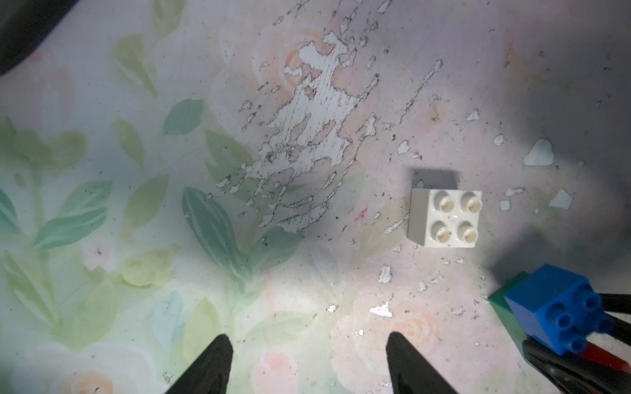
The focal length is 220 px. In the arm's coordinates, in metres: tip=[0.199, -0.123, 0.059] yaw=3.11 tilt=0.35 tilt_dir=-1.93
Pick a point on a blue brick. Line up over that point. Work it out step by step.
Blue brick: pixel (555, 304)
Spot straight below the gripper: (300, 282)
Offset right in the picture ≈ 0.136 m
Offset up in the picture ≈ -0.002 m
Picture right, in the arm's axes = (cos(yaw), sin(yaw)) = (cos(3.11), sin(3.11)) = (-1.000, 0.032)
Picture up, in the arm's axes = (-sin(yaw), cos(yaw)) = (-0.032, -1.000)
Move = offset right × picture right + offset up × picture up = 0.136 × (-1.000, 0.032) + (-0.002) × (-0.032, -1.000) = (-0.136, 0.006) m
Target = tip + move = (0.199, -0.123) + (-0.136, 0.006) = (0.063, -0.117) m
Length of the move = √((-0.136)² + 0.006²) = 0.136 m
Lined up to begin with (within 0.02 m)? 0.136 ≥ 0.02, so no
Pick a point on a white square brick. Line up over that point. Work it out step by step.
White square brick: pixel (443, 211)
Spot straight below the gripper: (300, 282)
Offset right in the picture ≈ 0.079 m
Offset up in the picture ≈ 0.046 m
Picture right, in the arm's axes = (cos(yaw), sin(yaw)) = (cos(3.11), sin(3.11)) = (-1.000, 0.032)
Picture up, in the arm's axes = (-sin(yaw), cos(yaw)) = (-0.032, -1.000)
Move = offset right × picture right + offset up × picture up = 0.079 × (-1.000, 0.032) + 0.046 × (-0.032, -1.000) = (-0.080, -0.043) m
Target = tip + move = (0.199, -0.123) + (-0.080, -0.043) = (0.119, -0.166) m
Length of the move = √((-0.080)² + (-0.043)²) = 0.091 m
Lined up to begin with (within 0.02 m)? 0.091 ≥ 0.02, so no
